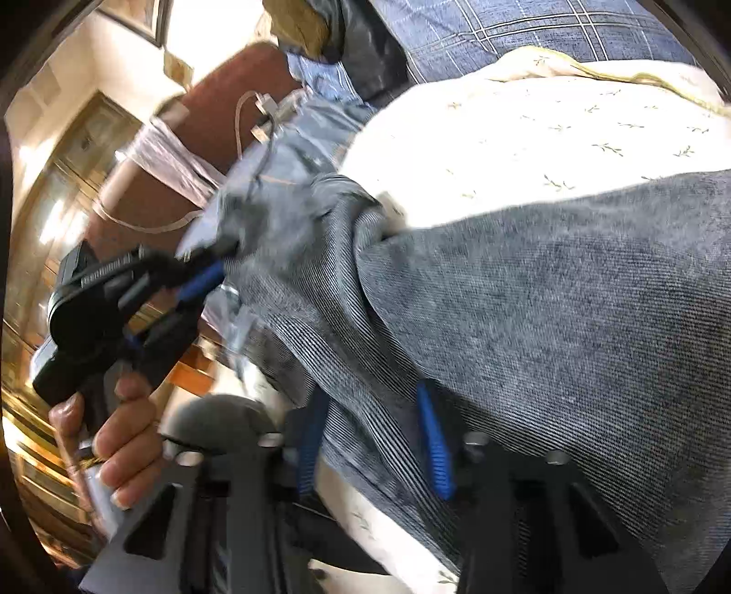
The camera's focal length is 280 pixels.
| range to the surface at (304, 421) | 8.6 cm |
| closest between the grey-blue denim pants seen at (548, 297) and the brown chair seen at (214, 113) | the grey-blue denim pants |
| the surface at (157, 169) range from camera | 59.2 cm |
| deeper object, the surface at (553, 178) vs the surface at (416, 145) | the surface at (416, 145) |
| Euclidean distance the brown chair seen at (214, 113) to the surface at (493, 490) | 104.3 cm |
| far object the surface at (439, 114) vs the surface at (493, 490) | the surface at (439, 114) |
